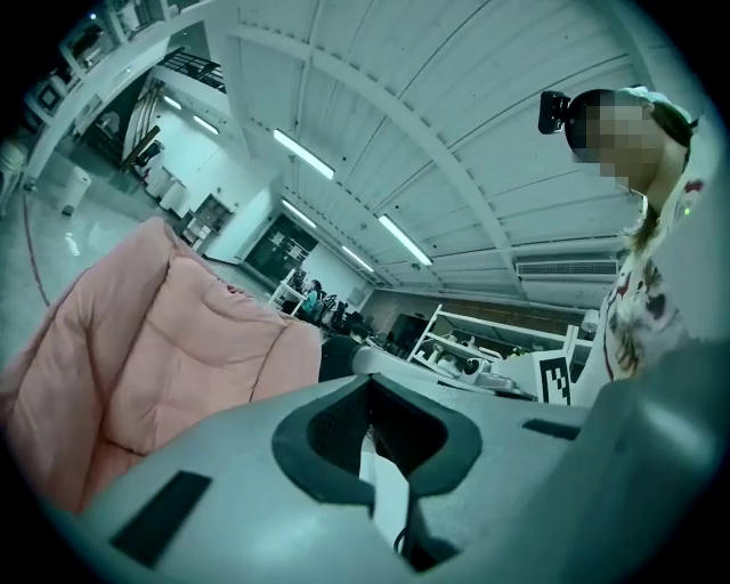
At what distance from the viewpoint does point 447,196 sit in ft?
6.199

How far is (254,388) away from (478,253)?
3019mm

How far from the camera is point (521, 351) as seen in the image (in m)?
1.604

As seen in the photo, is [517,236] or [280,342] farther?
[517,236]

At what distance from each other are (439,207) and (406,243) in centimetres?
82.3

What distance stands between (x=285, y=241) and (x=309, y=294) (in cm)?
195.7

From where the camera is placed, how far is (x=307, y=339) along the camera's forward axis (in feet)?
1.681

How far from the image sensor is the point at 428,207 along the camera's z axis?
2.249 meters

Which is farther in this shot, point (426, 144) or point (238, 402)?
point (426, 144)

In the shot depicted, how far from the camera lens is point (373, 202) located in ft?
9.392

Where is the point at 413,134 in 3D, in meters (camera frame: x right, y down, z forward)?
(0.438, -1.474, 1.254)

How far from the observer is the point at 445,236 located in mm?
2624

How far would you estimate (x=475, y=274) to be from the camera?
2.986 m

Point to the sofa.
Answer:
(171, 342)

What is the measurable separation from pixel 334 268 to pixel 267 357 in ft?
13.633

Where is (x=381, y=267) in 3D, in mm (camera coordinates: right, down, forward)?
(397, -626, 4591)

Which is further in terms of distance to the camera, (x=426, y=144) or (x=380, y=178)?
(x=380, y=178)

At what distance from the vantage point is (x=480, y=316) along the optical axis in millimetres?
2726
